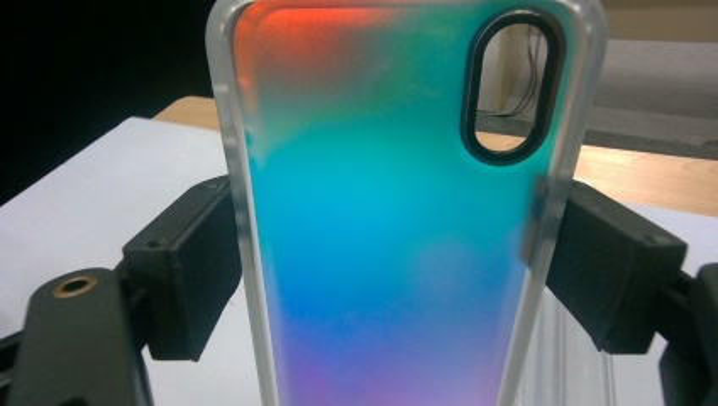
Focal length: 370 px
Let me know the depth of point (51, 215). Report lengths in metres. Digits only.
0.451
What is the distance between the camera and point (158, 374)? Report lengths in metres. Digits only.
0.283
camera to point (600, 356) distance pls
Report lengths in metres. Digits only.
0.235
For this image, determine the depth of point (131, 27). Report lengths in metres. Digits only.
1.169
